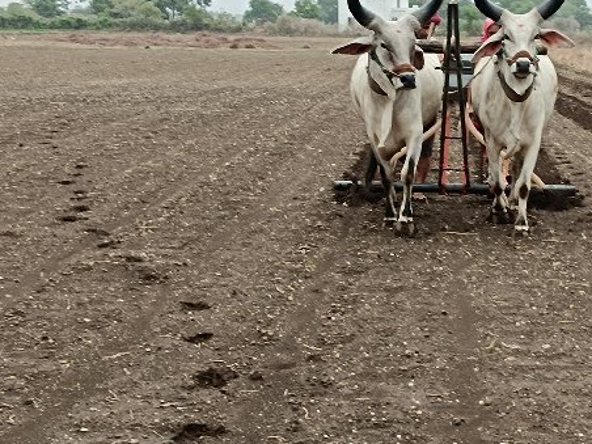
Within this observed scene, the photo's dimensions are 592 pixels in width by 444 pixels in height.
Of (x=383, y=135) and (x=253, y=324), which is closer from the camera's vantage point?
(x=253, y=324)

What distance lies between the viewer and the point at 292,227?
9.14 m

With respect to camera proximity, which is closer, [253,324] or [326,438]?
[326,438]

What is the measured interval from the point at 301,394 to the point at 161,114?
13.7 metres

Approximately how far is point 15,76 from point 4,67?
5201mm

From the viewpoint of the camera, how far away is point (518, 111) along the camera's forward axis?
8.67 metres

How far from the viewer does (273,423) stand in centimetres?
495

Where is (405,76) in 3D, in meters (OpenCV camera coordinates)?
(0.93, -1.24, 8.24)

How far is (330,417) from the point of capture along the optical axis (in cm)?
501

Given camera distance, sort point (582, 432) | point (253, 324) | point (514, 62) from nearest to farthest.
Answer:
point (582, 432) → point (253, 324) → point (514, 62)

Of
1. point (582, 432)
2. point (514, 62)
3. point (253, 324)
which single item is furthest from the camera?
point (514, 62)

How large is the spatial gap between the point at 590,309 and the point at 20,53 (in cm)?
4245

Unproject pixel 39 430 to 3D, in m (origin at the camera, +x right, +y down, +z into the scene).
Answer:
(-1.26, 1.03, 4.88)

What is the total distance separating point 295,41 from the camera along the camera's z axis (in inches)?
3139

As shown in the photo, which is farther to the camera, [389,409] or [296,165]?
[296,165]

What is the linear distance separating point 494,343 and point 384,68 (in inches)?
130

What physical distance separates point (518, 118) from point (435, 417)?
4.37 meters

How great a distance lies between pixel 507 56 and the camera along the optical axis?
27.4 ft

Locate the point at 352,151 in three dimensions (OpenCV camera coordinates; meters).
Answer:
(0.83, -1.03, 14.07)

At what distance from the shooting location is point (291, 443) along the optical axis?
15.5ft

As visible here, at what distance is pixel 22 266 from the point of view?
7638 millimetres

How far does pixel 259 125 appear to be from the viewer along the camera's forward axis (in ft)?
56.7

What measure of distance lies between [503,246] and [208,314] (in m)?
3.01
